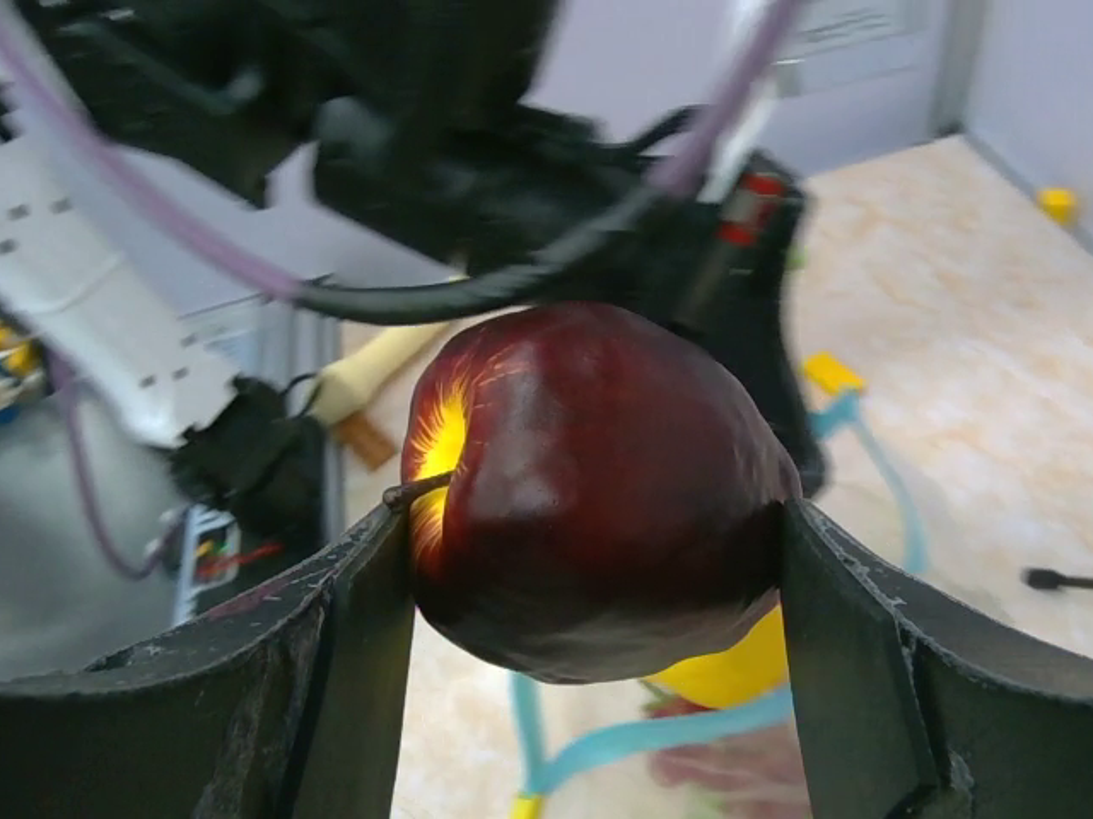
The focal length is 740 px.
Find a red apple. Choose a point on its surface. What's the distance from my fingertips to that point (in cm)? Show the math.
Where the fingertips would meet: pixel (607, 516), depth ≈ 14.9 cm
Red apple: pixel (595, 487), depth ≈ 11.3 cm
Ahead = object depth − fingertip depth = 11.3 − 14.9 = -3.6 cm
Right of the fingertips ≈ -0.1 cm
Down from the fingertips ≈ -0.9 cm
Total distance = √(ahead² + right² + down²) = √((-3.6)² + (-0.1)² + (-0.9)²) = 3.7 cm
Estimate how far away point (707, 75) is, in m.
0.761
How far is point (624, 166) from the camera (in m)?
0.209
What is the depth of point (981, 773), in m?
0.063
